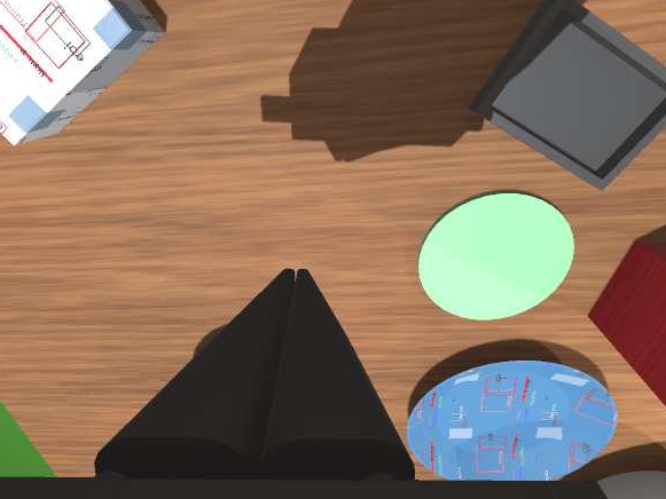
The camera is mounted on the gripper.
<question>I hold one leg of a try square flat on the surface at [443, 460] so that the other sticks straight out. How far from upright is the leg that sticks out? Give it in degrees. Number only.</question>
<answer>30</answer>
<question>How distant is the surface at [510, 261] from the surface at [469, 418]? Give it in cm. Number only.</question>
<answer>13.8</answer>
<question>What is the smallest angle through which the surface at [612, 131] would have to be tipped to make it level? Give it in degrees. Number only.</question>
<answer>0</answer>
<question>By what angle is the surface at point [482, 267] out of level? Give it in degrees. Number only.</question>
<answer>0</answer>
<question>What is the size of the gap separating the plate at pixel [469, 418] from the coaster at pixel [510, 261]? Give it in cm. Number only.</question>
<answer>2.7</answer>
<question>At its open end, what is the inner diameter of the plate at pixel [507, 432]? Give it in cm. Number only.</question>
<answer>13.7</answer>
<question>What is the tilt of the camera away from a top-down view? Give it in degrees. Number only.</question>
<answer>31</answer>
